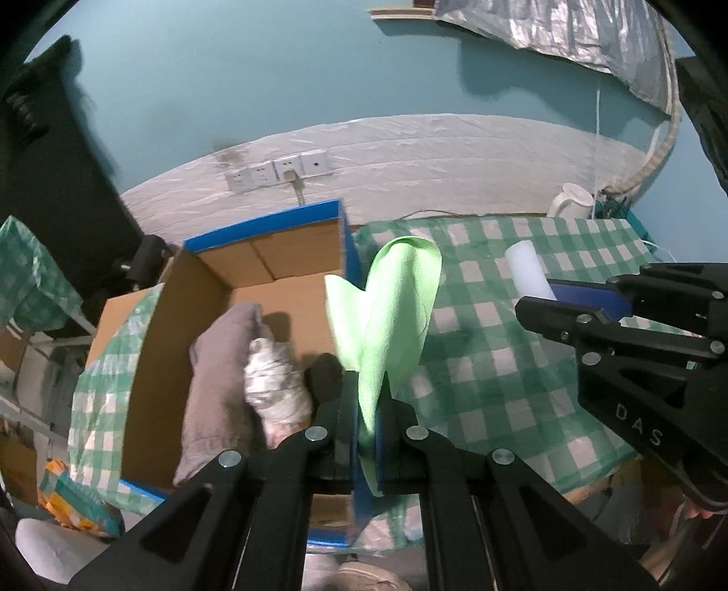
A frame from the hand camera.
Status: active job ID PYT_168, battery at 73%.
Hey, which is nearer the camera, the green cloth @ (391, 313) or the point @ (218, 387)?

green cloth

Depth of pixel (299, 394) from the viewer (inches)? Round it.

9

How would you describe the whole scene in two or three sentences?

A table with a green and white checked cover stands against a light blue wall, with an open cardboard box on it holding a few soft-looking items. Black gripper jaws in the foreground grasp something thin and pale green, while another dark gripper reaches in from the right holding a white object. Power sockets, a white mug and some silvery sheeting can be seen toward the back.

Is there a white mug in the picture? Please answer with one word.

Yes

What depth would a depth sensor at the camera report for pixel (193, 326) (inches)? Round it.

13

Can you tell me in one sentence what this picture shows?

Black gripper jaws hold a piece of light green material above a table with a checked cover and an open cardboard box.

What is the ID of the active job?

The active job ID is PYT_168.

